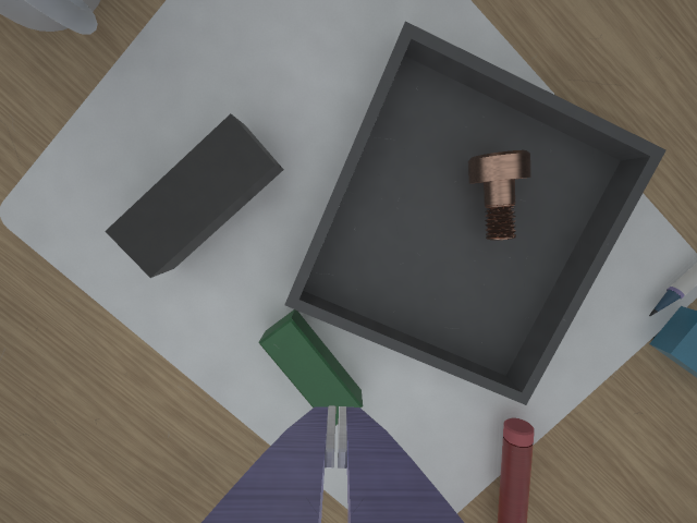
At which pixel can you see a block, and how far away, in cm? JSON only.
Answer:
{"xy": [309, 364], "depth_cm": 20.7}

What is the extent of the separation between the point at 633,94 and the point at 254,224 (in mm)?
228

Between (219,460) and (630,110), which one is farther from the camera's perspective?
(219,460)

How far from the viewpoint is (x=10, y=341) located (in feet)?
0.737

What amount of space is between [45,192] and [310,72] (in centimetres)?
16.5

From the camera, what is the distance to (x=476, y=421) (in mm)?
238

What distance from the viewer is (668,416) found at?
9.46 inches

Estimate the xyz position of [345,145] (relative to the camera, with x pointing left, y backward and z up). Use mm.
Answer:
(2, -209, 66)

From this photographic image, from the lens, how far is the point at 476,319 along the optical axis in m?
0.224

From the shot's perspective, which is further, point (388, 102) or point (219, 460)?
point (219, 460)

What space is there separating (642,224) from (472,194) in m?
0.105

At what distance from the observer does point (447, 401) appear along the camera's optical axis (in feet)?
0.771

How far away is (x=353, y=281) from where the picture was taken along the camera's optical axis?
219 millimetres

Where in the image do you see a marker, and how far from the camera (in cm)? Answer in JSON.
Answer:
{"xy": [515, 471], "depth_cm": 22.5}

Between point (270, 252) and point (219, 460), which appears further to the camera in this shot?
point (219, 460)

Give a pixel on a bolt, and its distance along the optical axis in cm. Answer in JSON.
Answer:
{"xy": [500, 187], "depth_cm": 18.9}

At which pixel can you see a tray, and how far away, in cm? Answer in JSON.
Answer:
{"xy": [430, 223], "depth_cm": 21.4}

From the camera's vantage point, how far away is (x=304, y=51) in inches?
7.92

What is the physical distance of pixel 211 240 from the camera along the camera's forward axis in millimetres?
216

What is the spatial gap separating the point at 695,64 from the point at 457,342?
0.205m

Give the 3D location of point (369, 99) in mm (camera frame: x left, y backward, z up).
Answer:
(-12, -206, 90)
